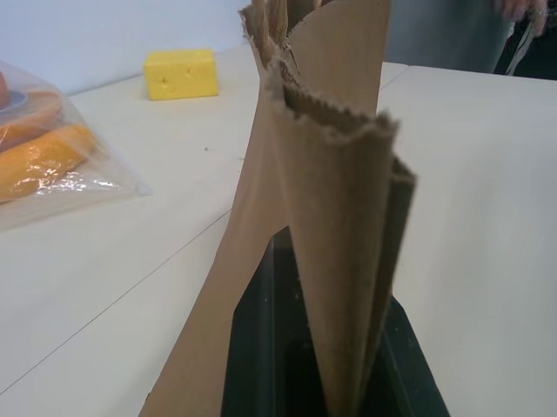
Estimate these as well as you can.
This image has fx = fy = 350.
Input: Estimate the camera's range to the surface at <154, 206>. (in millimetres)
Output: 281 millimetres
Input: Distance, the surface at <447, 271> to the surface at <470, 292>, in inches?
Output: 0.7 inches
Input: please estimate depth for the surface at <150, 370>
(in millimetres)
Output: 166 millimetres
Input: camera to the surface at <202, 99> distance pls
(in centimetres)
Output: 49.2 centimetres
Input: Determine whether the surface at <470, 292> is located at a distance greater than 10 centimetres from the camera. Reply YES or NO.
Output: YES
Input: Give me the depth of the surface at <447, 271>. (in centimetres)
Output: 21.4 centimetres
